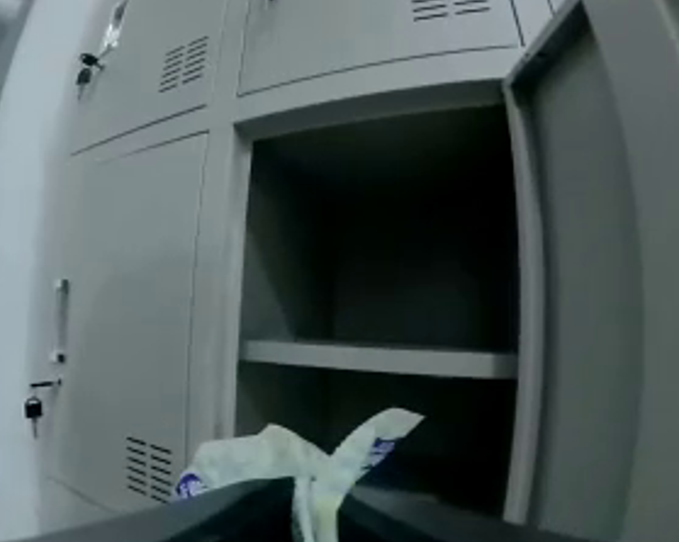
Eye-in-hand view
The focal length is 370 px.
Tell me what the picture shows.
It shows grey lockers with vent slots and keys in their locks, one of them open with a shelf inside, and a soft white item with purple markings held by dark gripper fingers at the bottom.
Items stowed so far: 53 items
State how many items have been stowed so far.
53 items
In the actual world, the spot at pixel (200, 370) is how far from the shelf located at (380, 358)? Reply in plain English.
Around 164 mm, point to point.
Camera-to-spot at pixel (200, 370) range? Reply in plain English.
About 313 mm.
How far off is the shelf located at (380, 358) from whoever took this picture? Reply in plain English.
About 314 mm.
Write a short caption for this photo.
A crumpled white item with purple print is held in front of an open, empty-looking locker.
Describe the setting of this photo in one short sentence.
The camera is facing a bank of grey metal lockers beside a pale wall.
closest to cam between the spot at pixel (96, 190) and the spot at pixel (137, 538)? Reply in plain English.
the spot at pixel (137, 538)
